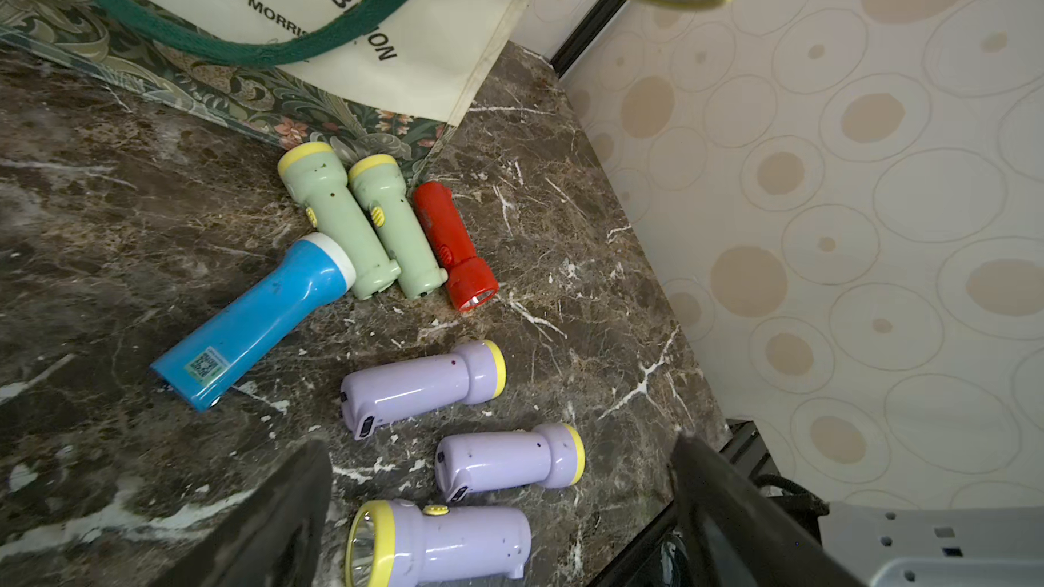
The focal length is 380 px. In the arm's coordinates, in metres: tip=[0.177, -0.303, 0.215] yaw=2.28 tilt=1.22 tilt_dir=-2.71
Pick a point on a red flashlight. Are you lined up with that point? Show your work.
Red flashlight: at (472, 283)
Spot straight below the gripper: (287, 520)
Offset right in the picture ≈ 0.091 m
Offset up in the picture ≈ 0.164 m
Picture right, in the arm's axes = (cos(yaw), sin(yaw)) = (cos(2.28), sin(2.28)) = (-0.651, 0.759)
Picture up, in the arm's axes = (-sin(yaw), cos(yaw)) = (-0.759, -0.651)
Move = offset right × picture right + offset up × picture up = 0.091 × (-0.651, 0.759) + 0.164 × (-0.759, -0.651) = (-0.184, -0.038) m
Goal = tip + move = (0.177, -0.303) + (-0.184, -0.038) = (-0.007, -0.341) m
Distance to move = √((-0.184)² + (-0.038)²) = 0.188 m
Lined up (within 0.02 m)? 0.188 ≥ 0.02, so no
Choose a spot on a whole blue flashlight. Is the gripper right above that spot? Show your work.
Whole blue flashlight: at (312, 278)
Spot straight below the gripper: (287, 520)
Offset right in the picture ≈ -0.033 m (measured parallel to the ground, though from here the point appears right of the landing spot)
Offset up in the picture ≈ 0.122 m
Picture right, in the arm's axes = (cos(yaw), sin(yaw)) = (cos(2.28), sin(2.28)) = (-0.651, 0.759)
Picture up, in the arm's axes = (-sin(yaw), cos(yaw)) = (-0.759, -0.651)
Move = offset right × picture right + offset up × picture up = -0.033 × (-0.651, 0.759) + 0.122 × (-0.759, -0.651) = (-0.071, -0.104) m
Goal = tip + move = (0.177, -0.303) + (-0.071, -0.104) = (0.106, -0.407) m
Distance to move = √((-0.071)² + (-0.104)²) = 0.126 m
Lined up (within 0.02 m)? 0.126 ≥ 0.02, so no
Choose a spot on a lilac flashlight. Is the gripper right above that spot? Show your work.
Lilac flashlight: at (399, 390)
Spot straight below the gripper: (287, 520)
Offset right in the picture ≈ 0.041 m
Offset up in the picture ≈ 0.069 m
Picture right, in the arm's axes = (cos(yaw), sin(yaw)) = (cos(2.28), sin(2.28)) = (-0.651, 0.759)
Picture up, in the arm's axes = (-sin(yaw), cos(yaw)) = (-0.759, -0.651)
Move = offset right × picture right + offset up × picture up = 0.041 × (-0.651, 0.759) + 0.069 × (-0.759, -0.651) = (-0.079, -0.014) m
Goal = tip + move = (0.177, -0.303) + (-0.079, -0.014) = (0.098, -0.317) m
Distance to move = √((-0.079)² + (-0.014)²) = 0.080 m
Lined up (within 0.02 m)? 0.080 ≥ 0.02, so no
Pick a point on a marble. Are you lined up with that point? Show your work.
Marble: at (125, 212)
Spot straight below the gripper: (287, 520)
Offset right in the picture ≈ -0.146 m
Offset up in the picture ≈ 0.149 m
Picture right, in the arm's axes = (cos(yaw), sin(yaw)) = (cos(2.28), sin(2.28)) = (-0.651, 0.759)
Picture up, in the arm's axes = (-sin(yaw), cos(yaw)) = (-0.759, -0.651)
Move = offset right × picture right + offset up × picture up = -0.146 × (-0.651, 0.759) + 0.149 × (-0.759, -0.651) = (-0.018, -0.208) m
Goal = tip + move = (0.177, -0.303) + (-0.018, -0.208) = (0.159, -0.511) m
Distance to move = √((-0.018)² + (-0.208)²) = 0.209 m
Lined up (within 0.02 m)? 0.209 ≥ 0.02, so no
